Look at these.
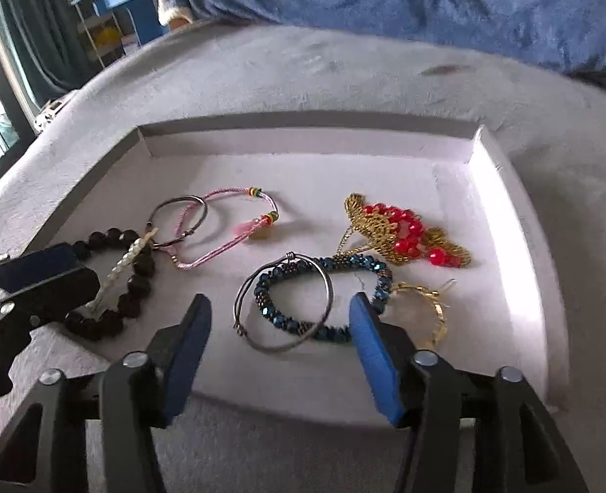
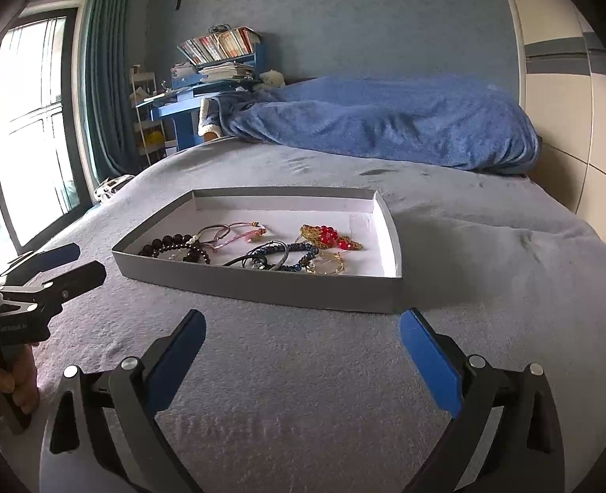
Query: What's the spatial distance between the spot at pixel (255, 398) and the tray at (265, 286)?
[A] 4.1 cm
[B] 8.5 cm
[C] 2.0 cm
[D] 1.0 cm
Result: B
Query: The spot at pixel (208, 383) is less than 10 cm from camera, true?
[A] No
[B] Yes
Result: A
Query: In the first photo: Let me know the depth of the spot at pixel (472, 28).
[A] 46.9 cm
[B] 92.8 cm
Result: A
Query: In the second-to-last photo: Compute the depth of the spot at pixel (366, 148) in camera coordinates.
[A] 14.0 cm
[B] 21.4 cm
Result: B
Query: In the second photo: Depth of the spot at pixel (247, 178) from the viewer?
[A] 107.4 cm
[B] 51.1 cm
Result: B
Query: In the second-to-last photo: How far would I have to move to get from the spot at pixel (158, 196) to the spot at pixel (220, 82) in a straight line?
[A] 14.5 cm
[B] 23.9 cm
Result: B
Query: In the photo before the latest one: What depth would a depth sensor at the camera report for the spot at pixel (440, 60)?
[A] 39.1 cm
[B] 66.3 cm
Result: A
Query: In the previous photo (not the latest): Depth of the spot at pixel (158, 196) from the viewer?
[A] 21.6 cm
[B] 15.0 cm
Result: A
